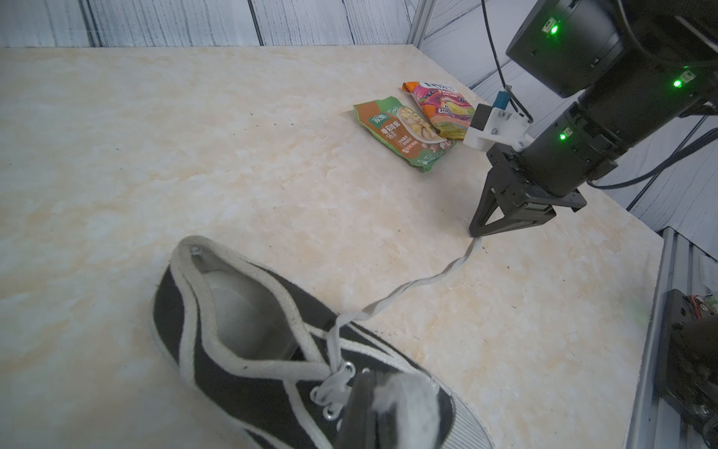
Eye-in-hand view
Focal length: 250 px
In this photo, does pixel (226, 82) lie less than 0.2 m from the point the shot was taken from? (Y/N) N
In this photo, does pixel (503, 163) lie less than 0.4 m from the point the shot was taken from? (Y/N) Y
In this photo, does pixel (531, 60) lie less than 0.082 m from the point the shot was taken from? (Y/N) N
In this photo, does pixel (419, 127) lie less than 0.62 m from the point the shot was taken from? (Y/N) Y
In this photo, does pixel (519, 197) lie less than 0.5 m from the point the shot was taken from? (Y/N) Y
